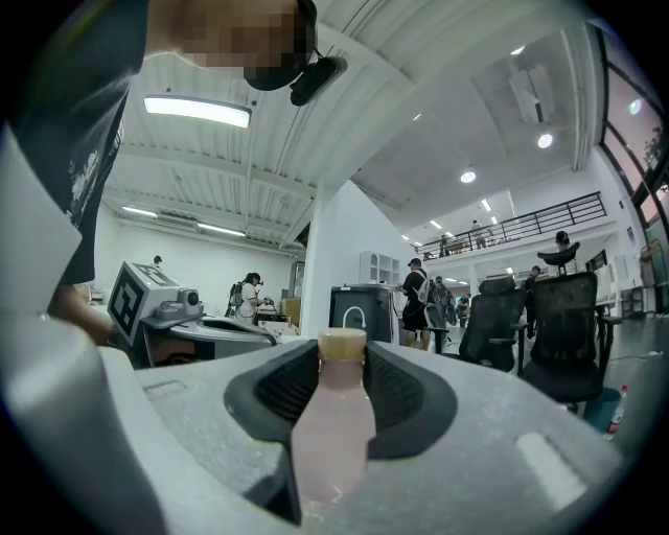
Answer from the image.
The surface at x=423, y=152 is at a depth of 392 centimetres.
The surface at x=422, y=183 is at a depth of 526 centimetres.
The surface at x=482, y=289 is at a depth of 118 centimetres.
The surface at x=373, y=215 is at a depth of 367 centimetres.
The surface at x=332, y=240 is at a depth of 200 centimetres.
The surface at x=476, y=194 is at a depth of 479 centimetres.
